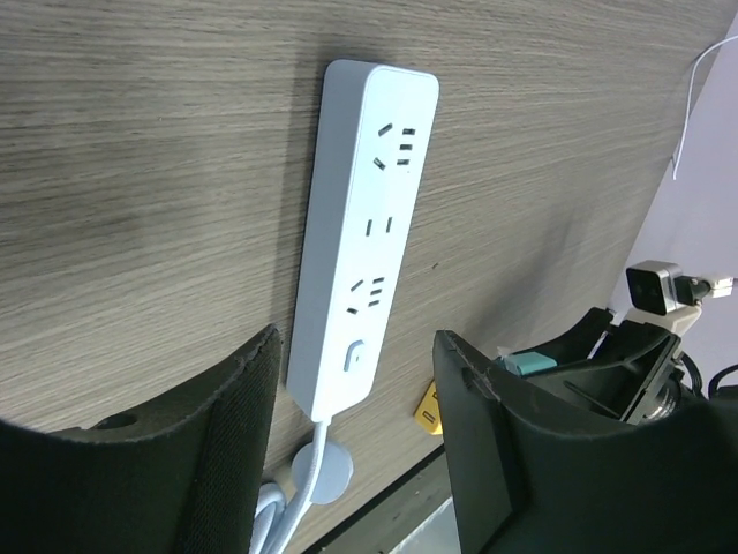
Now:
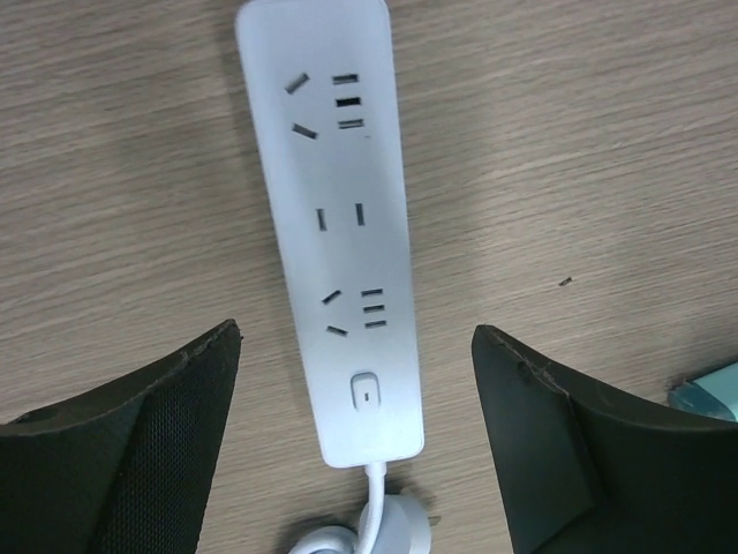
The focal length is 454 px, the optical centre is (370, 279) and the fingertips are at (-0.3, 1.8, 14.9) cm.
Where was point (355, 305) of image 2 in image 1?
[367, 290]
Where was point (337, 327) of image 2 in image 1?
[353, 308]
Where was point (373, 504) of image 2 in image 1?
[319, 451]
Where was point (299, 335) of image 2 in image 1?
[329, 315]
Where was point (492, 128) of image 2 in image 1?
[428, 164]
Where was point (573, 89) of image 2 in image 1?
[464, 146]
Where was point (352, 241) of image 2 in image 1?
[379, 244]
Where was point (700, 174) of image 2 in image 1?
[495, 202]
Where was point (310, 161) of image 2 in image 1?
[376, 184]
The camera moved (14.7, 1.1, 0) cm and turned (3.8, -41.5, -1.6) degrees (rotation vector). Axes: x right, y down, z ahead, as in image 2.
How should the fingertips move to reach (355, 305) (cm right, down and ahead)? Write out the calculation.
Same point in image 1: (367, 290)
Lens distortion: small
Corrected for the turn = (367, 290) rotated by (-3.8, 41.5, 1.6) degrees = (766, 336)
Parallax in x = 766 - 355 = 411 px
Pixels from centre = 766 - 370 = 396 px
Depth = (focal length · move right - pixels from centre · move ahead) / parallax = (454 · 14.7 - 396 · 0) / 411 = (6673.8 - 0) / 411 = 6673.8 / 411 = 16.2 cm
Right of the camera = (x - centre x) · depth / focal length = (355 - 370) · 16.2 / 454 = -0.5 cm
Down from the camera = (y - centre y) · depth / focal length = (305 - 279) · 16.2 / 454 = 0.9 cm
From the fingertips = (right, down, depth) - fingertips = (-0.5, 0.9, 16.2) - (-0.3, 1.8, 14.9) = (-0.2, -0.9, 1.3) cm
Between the fingers? no
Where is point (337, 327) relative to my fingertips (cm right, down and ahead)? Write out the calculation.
Same point in image 1: (353, 308)
Lens distortion: small
Corrected for the turn = (353, 308) rotated by (-3.8, 41.5, 1.6) degrees = (742, 358)
Parallax in x = 742 - 337 = 405 px
Pixels from centre = 742 - 370 = 372 px
Depth = (focal length · move right - pixels from centre · move ahead) / parallax = (454 · 14.7 - 372 · 0) / 405 = (6673.8 - 0) / 405 = 6673.8 / 405 = 16.5 cm
Right of the camera = (x - centre x) · depth / focal length = (337 - 370) · 16.5 / 454 = -1.2 cm
Down from the camera = (y - centre y) · depth / focal length = (327 - 279) · 16.5 / 454 = 1.7 cm
From the fingertips = (right, down, depth) - fingertips = (-1.2, 1.7, 16.5) - (-0.3, 1.8, 14.9) = (-0.9, -0.1, 1.6) cm
Between the fingers? maybe
